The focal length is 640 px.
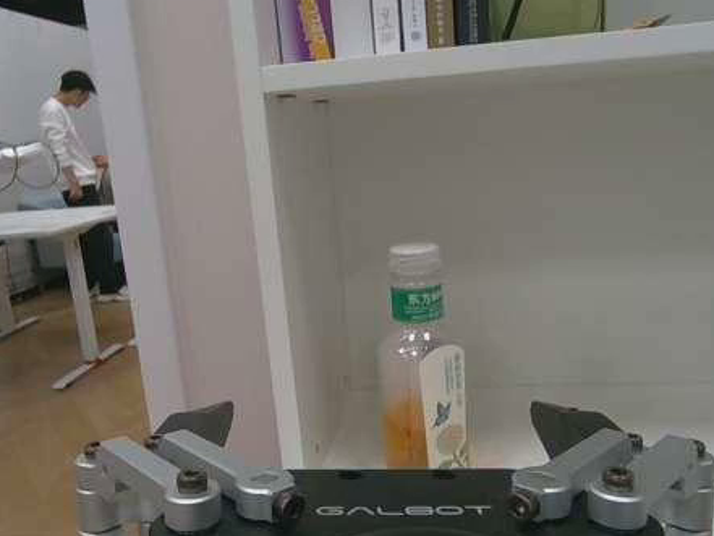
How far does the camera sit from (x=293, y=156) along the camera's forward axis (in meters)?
0.525

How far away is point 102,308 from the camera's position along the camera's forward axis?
13.717 ft

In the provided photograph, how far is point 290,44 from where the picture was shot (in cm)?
49.7

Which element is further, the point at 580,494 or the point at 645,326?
the point at 645,326

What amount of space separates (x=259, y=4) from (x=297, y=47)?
0.172 feet

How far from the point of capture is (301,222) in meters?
0.546

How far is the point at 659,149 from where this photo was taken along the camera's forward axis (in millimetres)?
639

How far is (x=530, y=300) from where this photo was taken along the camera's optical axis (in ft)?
2.275

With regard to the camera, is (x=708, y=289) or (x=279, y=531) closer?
(x=279, y=531)

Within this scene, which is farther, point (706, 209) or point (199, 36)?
point (199, 36)

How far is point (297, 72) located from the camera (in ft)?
1.456

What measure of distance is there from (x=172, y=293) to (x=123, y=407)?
6.918 feet

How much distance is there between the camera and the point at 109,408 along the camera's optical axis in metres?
2.642

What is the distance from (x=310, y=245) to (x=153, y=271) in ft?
0.894

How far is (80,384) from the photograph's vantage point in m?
2.934

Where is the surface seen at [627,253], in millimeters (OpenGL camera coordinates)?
(283, 15, -667)

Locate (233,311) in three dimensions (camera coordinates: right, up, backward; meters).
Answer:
(-0.149, -0.053, -0.762)

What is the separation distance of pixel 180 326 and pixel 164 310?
0.097 ft

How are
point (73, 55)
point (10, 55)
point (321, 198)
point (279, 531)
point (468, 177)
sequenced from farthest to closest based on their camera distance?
point (73, 55) → point (10, 55) → point (468, 177) → point (321, 198) → point (279, 531)

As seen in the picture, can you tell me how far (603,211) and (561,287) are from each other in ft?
0.298

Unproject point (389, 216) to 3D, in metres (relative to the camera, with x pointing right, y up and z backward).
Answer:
(0.035, 0.057, -0.696)

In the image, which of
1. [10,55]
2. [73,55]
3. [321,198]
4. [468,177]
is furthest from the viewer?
[73,55]

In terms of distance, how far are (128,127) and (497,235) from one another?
1.416ft
